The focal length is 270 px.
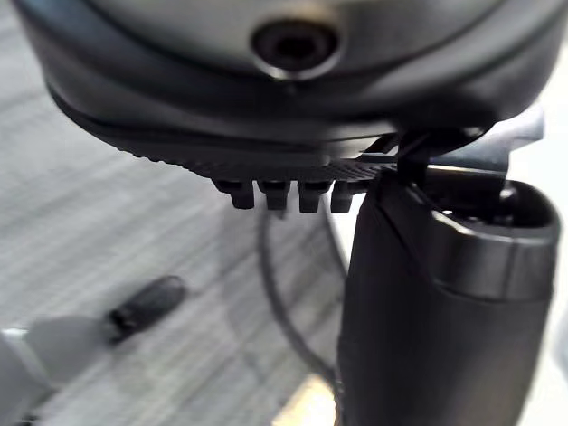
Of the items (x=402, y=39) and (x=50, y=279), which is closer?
(x=402, y=39)

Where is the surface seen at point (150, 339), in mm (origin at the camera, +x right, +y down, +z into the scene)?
(-260, 248, 523)

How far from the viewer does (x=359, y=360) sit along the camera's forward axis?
0.065 meters

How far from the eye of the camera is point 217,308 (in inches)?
22.52

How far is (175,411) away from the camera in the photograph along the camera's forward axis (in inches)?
19.85

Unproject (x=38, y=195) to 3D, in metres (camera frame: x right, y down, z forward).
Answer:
(-0.473, -0.032, 0.536)

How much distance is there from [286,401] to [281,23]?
679 millimetres

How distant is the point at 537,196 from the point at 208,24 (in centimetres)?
6.7

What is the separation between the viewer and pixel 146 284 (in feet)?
1.789

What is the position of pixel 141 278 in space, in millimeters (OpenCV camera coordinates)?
(-286, 132, 546)

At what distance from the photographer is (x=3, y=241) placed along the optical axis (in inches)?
19.58

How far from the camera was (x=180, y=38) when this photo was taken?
44 mm

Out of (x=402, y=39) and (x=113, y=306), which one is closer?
(x=402, y=39)

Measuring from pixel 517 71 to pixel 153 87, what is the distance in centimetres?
6.1

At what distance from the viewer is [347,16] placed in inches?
1.56

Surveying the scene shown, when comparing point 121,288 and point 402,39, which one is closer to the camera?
point 402,39

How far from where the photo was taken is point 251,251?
0.622 m

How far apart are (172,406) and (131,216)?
0.382 metres

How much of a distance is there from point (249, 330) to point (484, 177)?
1.969 ft

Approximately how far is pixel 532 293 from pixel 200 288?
1.948 ft

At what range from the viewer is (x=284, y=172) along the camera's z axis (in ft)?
0.261
